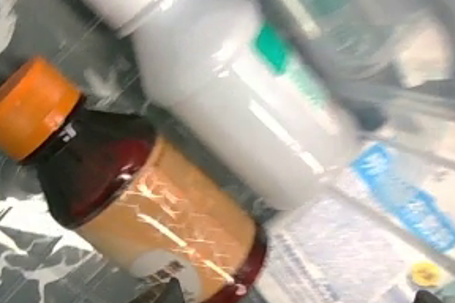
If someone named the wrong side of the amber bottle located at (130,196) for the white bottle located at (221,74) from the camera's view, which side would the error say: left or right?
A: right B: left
B
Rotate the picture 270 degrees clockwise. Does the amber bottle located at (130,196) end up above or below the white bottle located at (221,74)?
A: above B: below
B
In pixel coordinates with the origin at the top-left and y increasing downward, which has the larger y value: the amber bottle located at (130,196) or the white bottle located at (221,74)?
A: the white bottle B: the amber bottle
B
